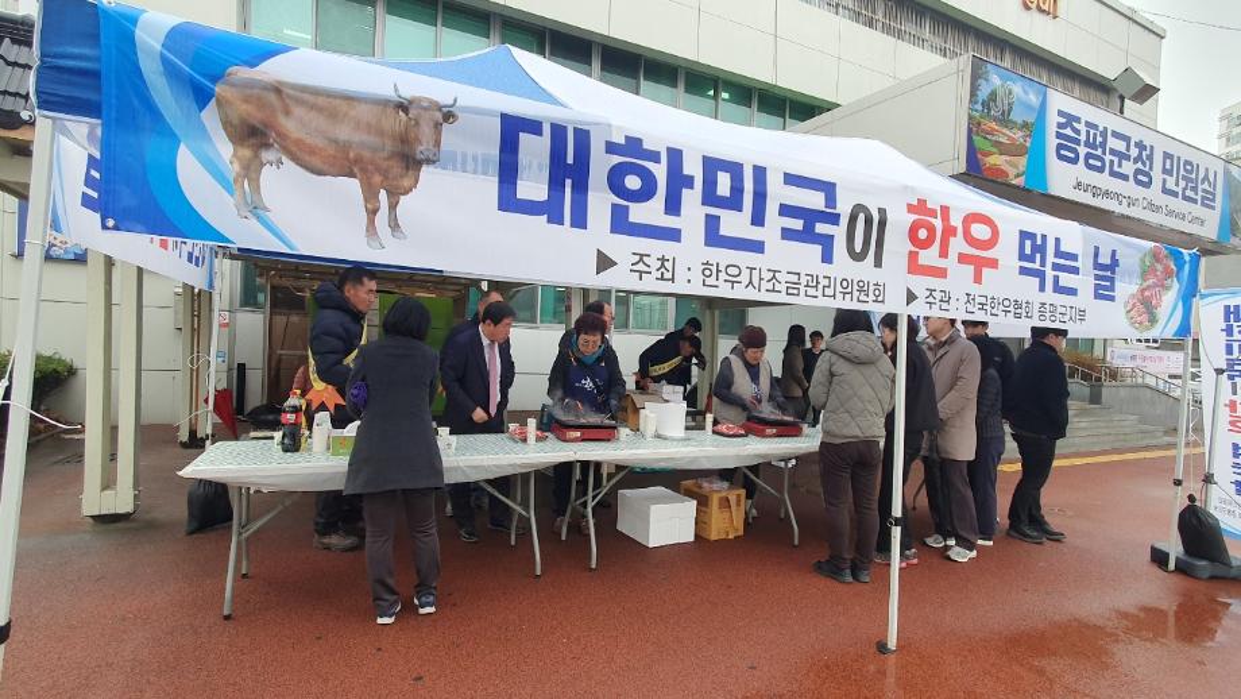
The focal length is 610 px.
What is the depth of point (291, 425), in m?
3.232
